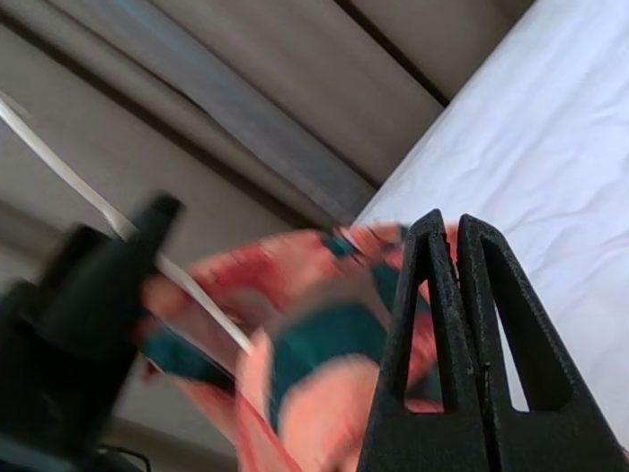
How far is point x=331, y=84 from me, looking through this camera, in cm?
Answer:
About 129.9 centimeters from the camera.
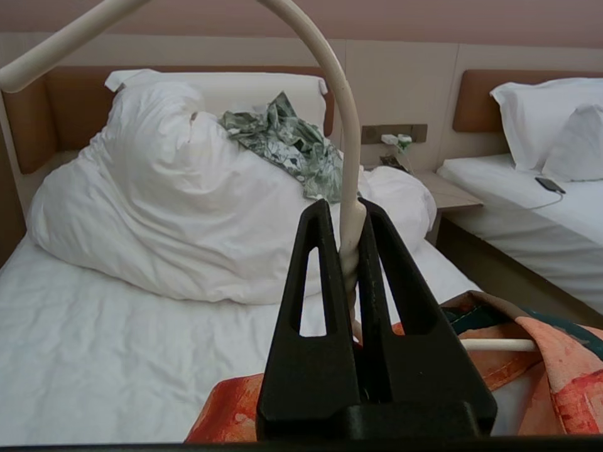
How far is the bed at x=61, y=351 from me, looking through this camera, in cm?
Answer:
About 77.6 centimeters from the camera.
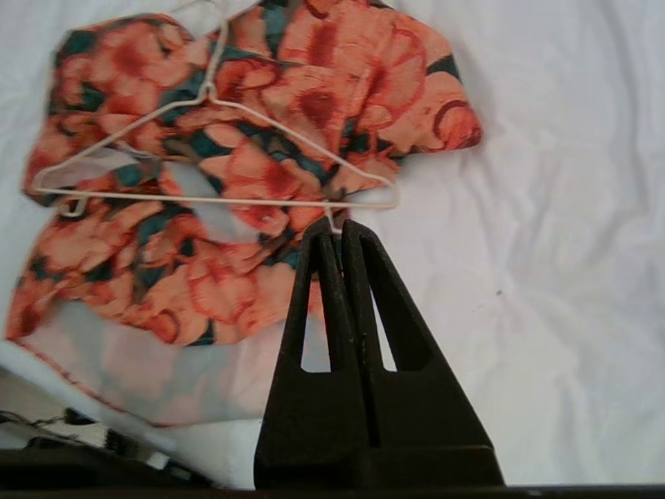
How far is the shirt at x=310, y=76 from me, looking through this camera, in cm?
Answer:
About 41.7 centimeters from the camera.
